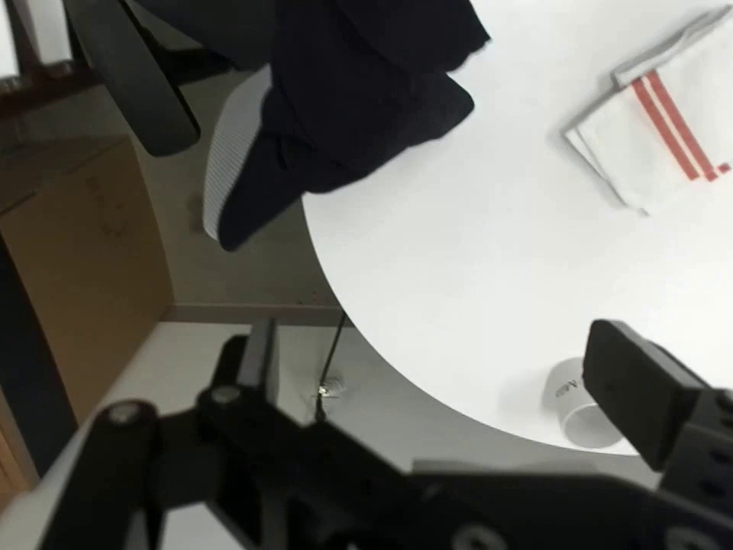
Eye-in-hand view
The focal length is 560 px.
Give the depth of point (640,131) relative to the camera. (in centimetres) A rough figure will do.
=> ~64 centimetres
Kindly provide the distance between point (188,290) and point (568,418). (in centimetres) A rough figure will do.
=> ~134 centimetres
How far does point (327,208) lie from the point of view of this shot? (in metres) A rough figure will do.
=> ~0.76 metres
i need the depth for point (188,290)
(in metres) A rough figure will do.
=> ~1.79 metres
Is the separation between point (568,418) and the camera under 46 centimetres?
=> no
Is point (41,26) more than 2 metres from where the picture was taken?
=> no
